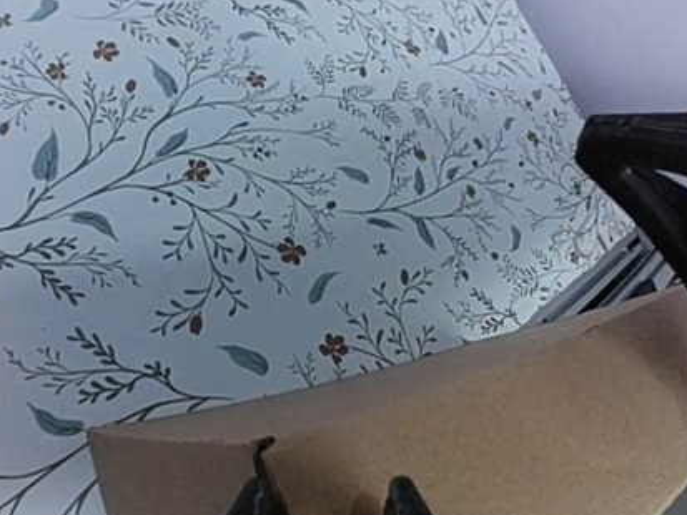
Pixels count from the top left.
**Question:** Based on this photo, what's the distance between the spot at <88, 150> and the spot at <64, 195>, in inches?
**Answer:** 1.2 inches

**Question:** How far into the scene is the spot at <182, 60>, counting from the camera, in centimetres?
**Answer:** Around 33.9 centimetres.

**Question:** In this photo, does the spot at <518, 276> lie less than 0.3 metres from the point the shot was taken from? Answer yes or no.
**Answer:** No

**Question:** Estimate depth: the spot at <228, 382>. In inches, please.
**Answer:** Somewhere near 11.5 inches.

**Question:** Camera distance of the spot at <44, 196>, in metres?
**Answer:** Roughly 0.264 metres.

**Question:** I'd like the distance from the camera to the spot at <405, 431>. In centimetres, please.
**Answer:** About 11.2 centimetres.

